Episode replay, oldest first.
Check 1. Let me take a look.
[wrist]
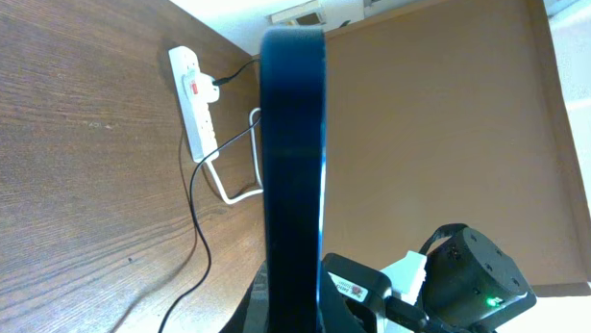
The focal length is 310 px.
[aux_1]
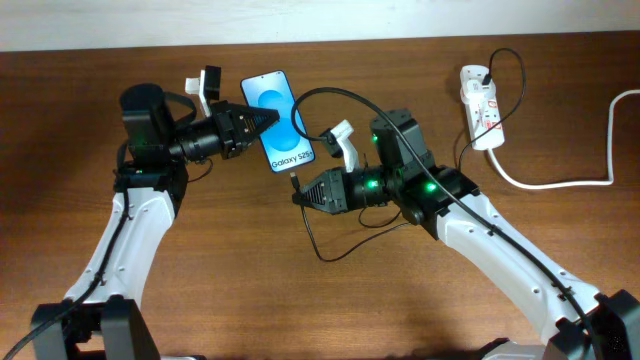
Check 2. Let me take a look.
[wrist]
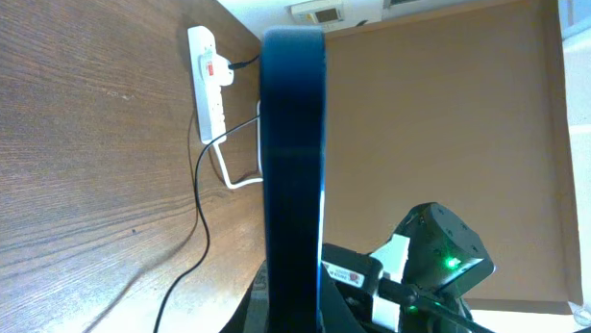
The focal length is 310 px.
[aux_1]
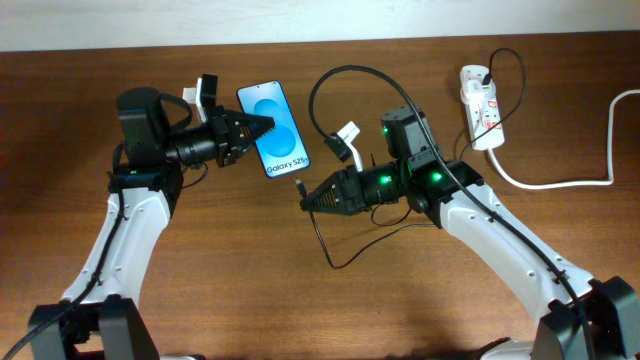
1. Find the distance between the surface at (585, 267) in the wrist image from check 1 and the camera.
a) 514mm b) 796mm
b
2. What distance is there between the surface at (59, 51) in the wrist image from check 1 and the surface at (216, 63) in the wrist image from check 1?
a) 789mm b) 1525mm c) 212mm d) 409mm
d
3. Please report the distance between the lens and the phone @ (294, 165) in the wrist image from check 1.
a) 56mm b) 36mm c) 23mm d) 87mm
a
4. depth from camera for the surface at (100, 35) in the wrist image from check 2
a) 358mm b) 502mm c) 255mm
a
